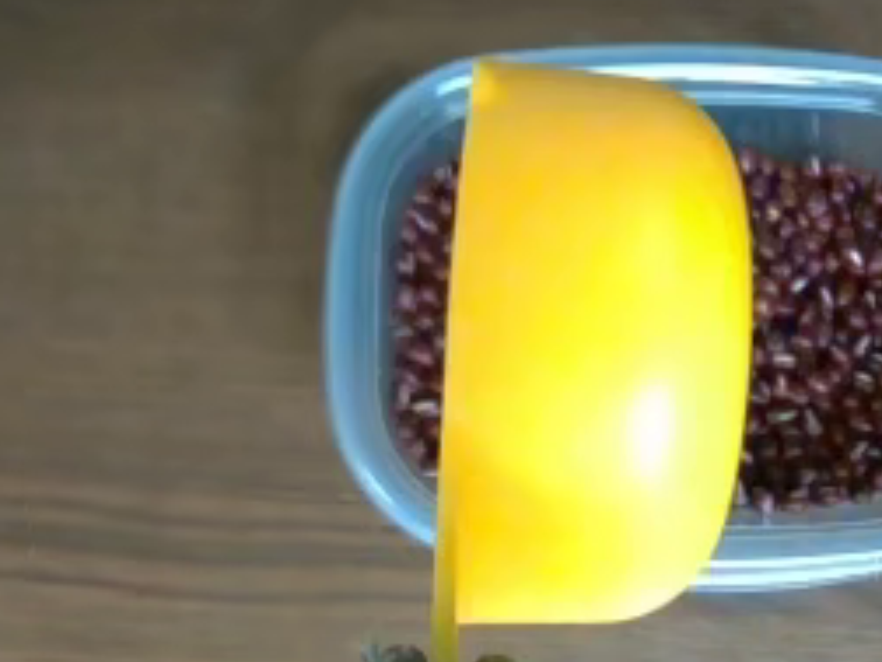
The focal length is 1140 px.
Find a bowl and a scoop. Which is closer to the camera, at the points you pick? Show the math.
Bowl: at (873, 113), depth ≈ 26.8 cm
Scoop: at (600, 253), depth ≈ 9.6 cm
Comparison: 9.6 < 26.8
Closer to the camera: scoop
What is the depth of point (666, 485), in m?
0.10
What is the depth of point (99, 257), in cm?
32.9
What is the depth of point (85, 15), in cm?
34.2
